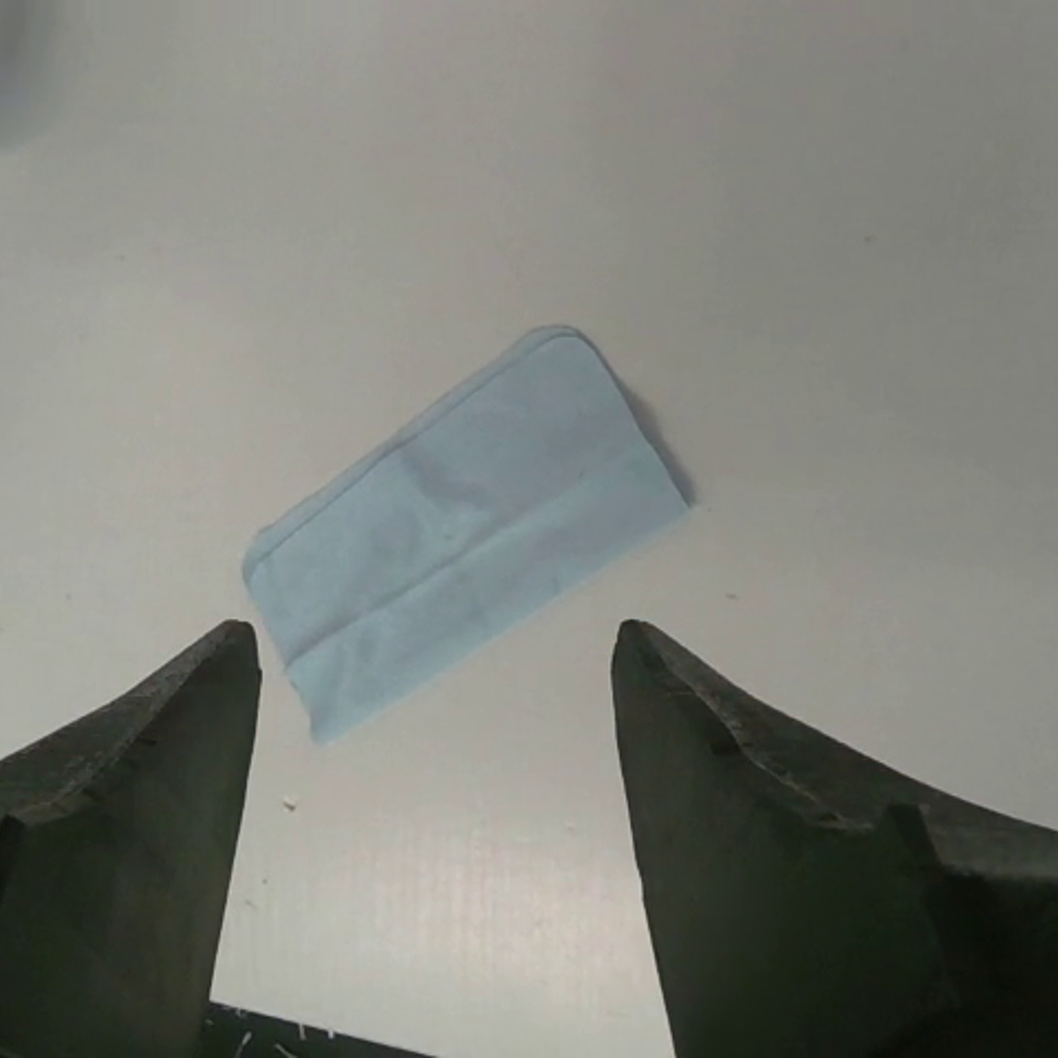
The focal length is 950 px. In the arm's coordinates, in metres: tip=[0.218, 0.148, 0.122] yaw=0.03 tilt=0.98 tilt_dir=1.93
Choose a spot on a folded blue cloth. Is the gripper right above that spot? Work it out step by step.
Folded blue cloth: pixel (461, 525)
Going straight down, the gripper lands at: (627, 597)
Error right in the picture ≈ -0.049 m
Error up in the picture ≈ 0.020 m
Picture right, in the arm's axes = (cos(yaw), sin(yaw)) = (cos(0.03), sin(0.03)) = (1.000, 0.030)
Picture up, in the arm's axes = (-sin(yaw), cos(yaw)) = (-0.030, 1.000)
Move = error right × picture right + error up × picture up = -0.049 × (1.000, 0.030) + 0.020 × (-0.030, 1.000) = (-0.050, 0.019) m
New position = tip + move = (0.218, 0.148) + (-0.050, 0.019) = (0.168, 0.167) m
Length of the move = √((-0.050)² + 0.019²) = 0.053 m
Lined up (within 0.02 m)? 0.053 ≥ 0.02, so no
